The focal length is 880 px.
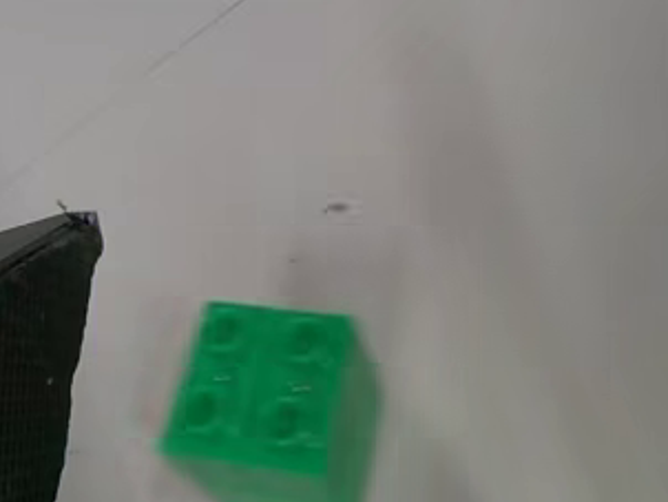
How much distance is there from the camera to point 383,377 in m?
0.203

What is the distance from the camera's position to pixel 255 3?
28.9cm

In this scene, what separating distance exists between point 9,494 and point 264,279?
15.2 centimetres

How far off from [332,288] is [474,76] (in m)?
0.078

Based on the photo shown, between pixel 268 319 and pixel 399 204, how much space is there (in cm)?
6.6

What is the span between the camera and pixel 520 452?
18.6cm

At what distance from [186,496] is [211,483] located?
0.065 ft

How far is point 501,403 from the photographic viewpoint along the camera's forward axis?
19.3cm

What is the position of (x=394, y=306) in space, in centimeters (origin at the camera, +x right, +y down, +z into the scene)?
(1.5, 1.3, 21.2)

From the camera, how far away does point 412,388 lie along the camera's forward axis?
200mm

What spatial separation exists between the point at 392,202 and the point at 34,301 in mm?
156

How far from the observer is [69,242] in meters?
0.092

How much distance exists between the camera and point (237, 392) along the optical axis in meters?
0.170

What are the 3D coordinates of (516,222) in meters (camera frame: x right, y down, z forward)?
(0.045, -0.007, 0.217)

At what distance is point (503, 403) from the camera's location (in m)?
0.193

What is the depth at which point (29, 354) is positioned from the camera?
0.261ft

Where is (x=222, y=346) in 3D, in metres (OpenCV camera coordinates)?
(-0.022, 0.019, 0.176)

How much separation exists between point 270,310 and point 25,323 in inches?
3.92
